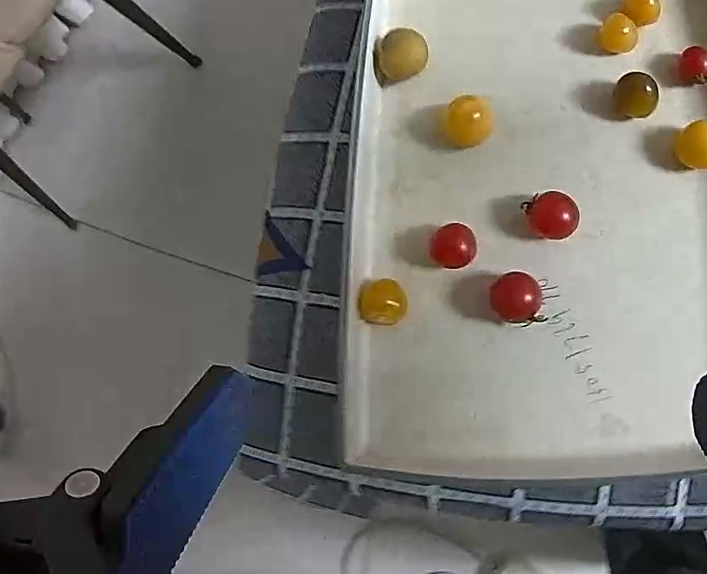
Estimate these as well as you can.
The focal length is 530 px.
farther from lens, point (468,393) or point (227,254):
point (227,254)
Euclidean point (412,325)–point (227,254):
0.750 m
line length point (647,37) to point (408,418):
0.232 m
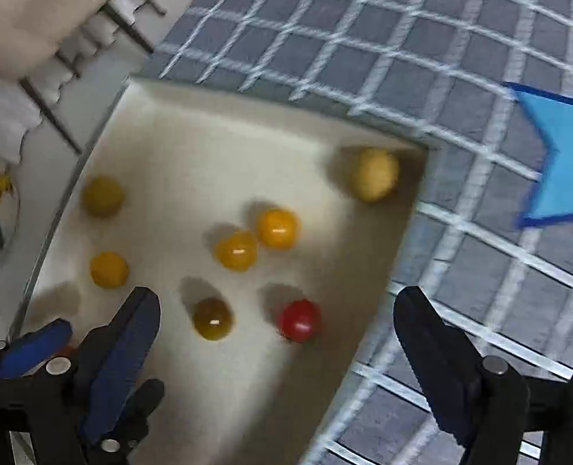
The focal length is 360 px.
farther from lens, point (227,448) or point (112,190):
point (112,190)
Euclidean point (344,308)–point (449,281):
0.054 m
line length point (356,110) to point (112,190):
0.165 m
